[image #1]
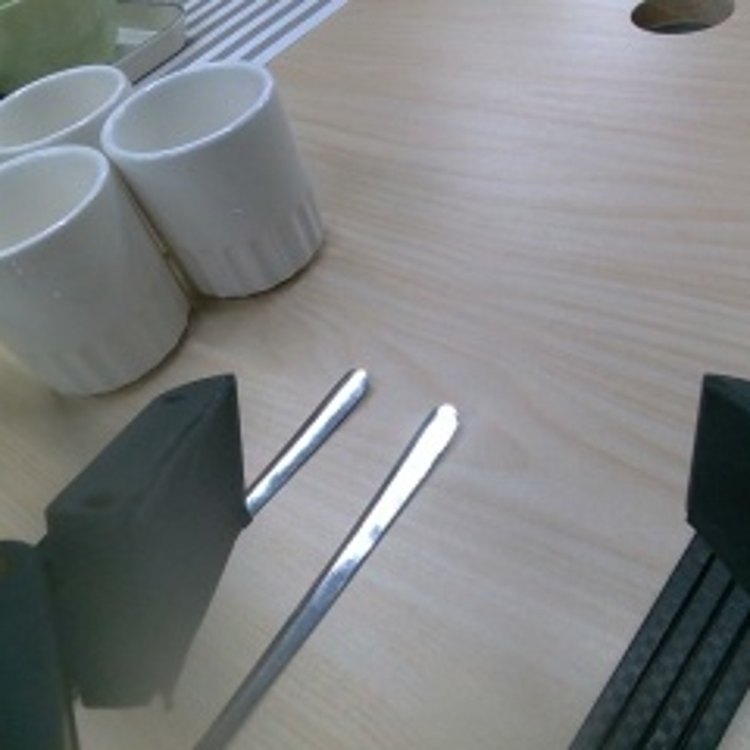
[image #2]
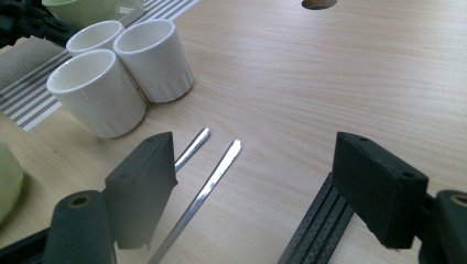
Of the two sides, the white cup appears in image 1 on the left.
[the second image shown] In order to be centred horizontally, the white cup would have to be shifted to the right.
